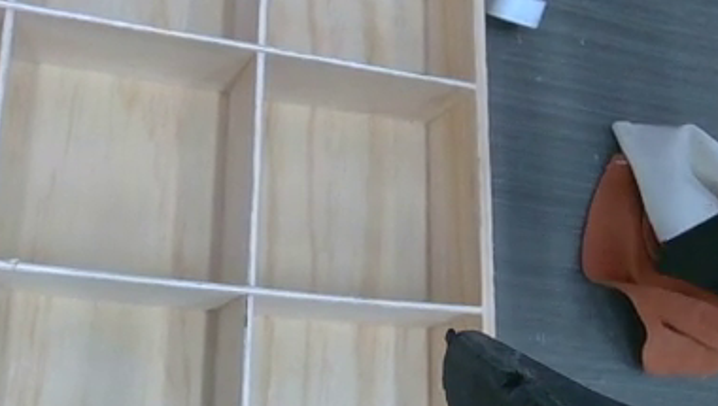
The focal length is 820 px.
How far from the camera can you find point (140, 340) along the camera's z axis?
34.8 cm

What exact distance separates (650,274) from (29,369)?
323 millimetres

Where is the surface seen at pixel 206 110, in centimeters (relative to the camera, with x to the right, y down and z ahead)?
(-7.4, -4.4, 38.9)

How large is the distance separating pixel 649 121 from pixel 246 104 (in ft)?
0.84

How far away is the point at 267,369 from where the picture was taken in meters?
0.37

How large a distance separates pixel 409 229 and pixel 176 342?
0.13 metres

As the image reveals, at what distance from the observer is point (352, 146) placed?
419mm

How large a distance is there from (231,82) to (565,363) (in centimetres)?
22.3

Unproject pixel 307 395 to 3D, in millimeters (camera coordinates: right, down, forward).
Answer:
(-25, 89, 375)

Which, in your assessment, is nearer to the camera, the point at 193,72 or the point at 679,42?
the point at 193,72

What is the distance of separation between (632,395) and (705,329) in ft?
0.16

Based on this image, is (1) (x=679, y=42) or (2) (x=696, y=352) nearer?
(2) (x=696, y=352)

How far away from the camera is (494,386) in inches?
4.96

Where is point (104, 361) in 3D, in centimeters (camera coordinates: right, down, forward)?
(-11.0, 6.9, 33.8)

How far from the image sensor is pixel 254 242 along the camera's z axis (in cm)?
34.9

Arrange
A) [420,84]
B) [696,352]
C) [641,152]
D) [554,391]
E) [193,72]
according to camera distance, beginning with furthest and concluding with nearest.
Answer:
1. [641,152]
2. [696,352]
3. [420,84]
4. [193,72]
5. [554,391]

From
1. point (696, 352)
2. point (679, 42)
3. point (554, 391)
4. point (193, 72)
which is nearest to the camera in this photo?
point (554, 391)

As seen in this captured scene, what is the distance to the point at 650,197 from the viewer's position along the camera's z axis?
1.576ft

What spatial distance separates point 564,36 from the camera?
499 mm

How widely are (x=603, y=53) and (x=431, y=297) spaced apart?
0.632 ft

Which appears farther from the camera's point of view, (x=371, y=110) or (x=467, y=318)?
(x=371, y=110)

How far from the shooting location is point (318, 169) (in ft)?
1.34

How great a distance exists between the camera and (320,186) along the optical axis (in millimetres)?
405
